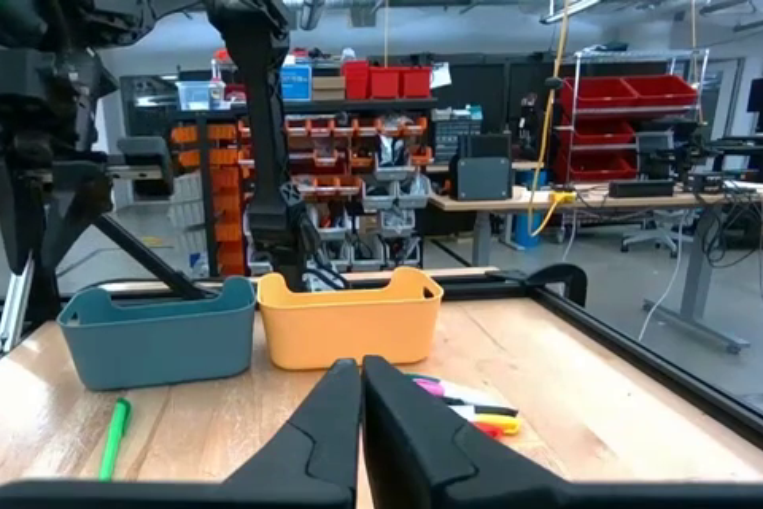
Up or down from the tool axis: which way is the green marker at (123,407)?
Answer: Shift down.
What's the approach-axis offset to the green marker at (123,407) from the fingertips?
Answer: 0.322 meters or so.
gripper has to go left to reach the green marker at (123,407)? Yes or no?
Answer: Yes
